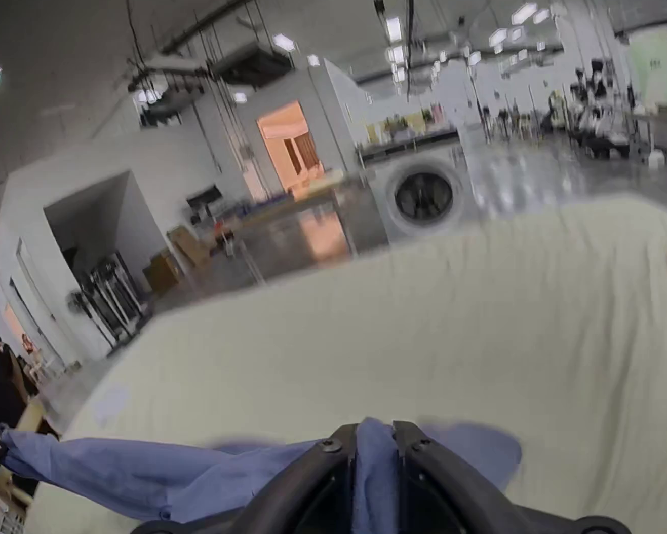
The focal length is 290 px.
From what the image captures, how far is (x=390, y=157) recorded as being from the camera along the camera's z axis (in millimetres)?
1578

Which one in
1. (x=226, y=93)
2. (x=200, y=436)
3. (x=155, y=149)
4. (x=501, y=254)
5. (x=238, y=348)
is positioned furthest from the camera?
(x=226, y=93)

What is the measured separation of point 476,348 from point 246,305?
70.8 centimetres

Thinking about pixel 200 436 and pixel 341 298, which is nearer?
pixel 200 436

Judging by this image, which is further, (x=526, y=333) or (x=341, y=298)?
(x=341, y=298)

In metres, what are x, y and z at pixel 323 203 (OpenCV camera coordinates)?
(-0.062, -0.375, 1.683)

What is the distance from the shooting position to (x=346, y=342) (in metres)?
0.516

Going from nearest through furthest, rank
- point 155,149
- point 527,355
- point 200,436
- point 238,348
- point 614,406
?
point 614,406 → point 527,355 → point 200,436 → point 238,348 → point 155,149

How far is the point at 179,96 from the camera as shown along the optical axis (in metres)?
4.765

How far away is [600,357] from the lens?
24.5 centimetres

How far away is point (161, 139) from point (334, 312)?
6445 millimetres

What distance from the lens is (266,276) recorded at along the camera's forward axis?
3063 mm

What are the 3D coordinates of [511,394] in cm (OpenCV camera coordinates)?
(21.3, 15.2, 27.8)

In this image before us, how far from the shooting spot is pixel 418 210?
1751 millimetres

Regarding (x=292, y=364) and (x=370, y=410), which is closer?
(x=370, y=410)

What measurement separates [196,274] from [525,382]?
521.3 cm

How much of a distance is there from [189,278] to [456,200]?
4.597 m

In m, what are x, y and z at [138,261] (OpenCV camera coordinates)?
(-4.107, -0.232, 5.257)

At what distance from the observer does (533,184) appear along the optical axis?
2.682 metres

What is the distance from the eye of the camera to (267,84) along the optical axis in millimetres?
5885

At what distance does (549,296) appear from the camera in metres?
0.387

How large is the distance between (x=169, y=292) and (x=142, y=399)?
4587mm

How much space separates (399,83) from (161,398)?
761.5 centimetres
